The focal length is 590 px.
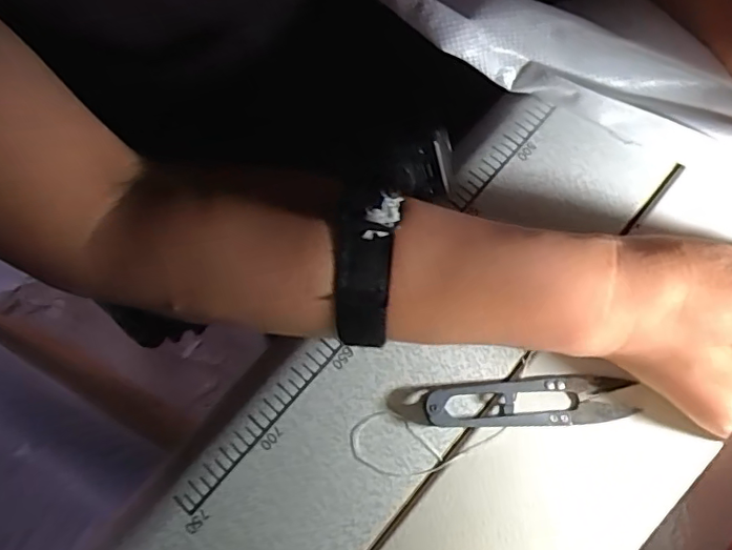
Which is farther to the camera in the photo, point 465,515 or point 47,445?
point 47,445

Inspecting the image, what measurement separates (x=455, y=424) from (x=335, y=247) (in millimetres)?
105

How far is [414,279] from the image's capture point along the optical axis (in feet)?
0.794

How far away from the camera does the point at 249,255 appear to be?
9.63 inches

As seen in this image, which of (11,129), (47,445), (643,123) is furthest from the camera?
(47,445)

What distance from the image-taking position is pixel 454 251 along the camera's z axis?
0.807 ft

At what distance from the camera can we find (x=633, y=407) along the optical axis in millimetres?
280

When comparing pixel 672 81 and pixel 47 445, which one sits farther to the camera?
pixel 47 445

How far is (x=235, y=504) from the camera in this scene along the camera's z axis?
0.281m

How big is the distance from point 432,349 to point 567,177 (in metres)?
0.122

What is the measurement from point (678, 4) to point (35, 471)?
561mm

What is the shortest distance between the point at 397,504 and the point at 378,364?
6.6 cm

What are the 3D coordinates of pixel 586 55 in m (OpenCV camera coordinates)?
(0.119, -0.119, 0.310)

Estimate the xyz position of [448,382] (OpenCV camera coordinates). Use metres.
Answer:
(0.042, 0.053, 0.291)

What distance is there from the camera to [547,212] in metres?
0.315

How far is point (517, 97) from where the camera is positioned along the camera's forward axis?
1.094ft

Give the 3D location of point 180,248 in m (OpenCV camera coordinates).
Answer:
(-0.075, -0.011, 0.242)

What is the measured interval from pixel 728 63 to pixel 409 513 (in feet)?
0.918

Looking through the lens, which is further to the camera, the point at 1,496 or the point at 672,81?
the point at 1,496

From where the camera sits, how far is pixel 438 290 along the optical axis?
24.1 cm

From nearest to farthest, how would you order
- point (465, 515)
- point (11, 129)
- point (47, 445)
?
1. point (11, 129)
2. point (465, 515)
3. point (47, 445)

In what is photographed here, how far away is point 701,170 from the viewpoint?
0.313m
